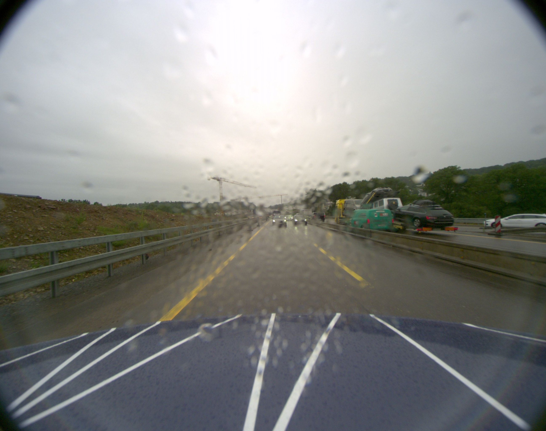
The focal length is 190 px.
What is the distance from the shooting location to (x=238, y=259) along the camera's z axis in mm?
7441

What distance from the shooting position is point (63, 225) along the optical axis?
10637 mm

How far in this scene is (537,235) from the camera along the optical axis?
41.0ft

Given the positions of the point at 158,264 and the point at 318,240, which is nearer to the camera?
the point at 158,264

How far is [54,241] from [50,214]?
284 centimetres

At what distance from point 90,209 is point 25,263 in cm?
1329

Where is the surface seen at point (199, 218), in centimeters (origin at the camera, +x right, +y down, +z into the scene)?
(-1167, 19, 2989)

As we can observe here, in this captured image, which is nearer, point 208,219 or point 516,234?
point 516,234

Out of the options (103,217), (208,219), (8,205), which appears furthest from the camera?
(208,219)

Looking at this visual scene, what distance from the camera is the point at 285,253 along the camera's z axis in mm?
8192

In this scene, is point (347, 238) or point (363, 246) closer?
point (363, 246)

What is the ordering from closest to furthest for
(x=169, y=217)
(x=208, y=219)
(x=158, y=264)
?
(x=158, y=264)
(x=169, y=217)
(x=208, y=219)

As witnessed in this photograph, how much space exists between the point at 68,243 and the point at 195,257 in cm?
714

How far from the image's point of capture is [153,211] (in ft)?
69.2

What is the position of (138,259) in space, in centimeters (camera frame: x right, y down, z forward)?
(-415, 128, 588)

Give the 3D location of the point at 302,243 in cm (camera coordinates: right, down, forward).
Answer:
(161, 146, 1082)

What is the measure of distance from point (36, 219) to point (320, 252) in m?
14.2

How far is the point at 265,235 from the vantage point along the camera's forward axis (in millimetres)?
15160

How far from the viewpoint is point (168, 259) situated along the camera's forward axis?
7939 mm

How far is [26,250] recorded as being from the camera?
7824mm

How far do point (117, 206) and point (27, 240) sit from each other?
927cm

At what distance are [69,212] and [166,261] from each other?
9.69 m

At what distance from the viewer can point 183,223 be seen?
74.6ft
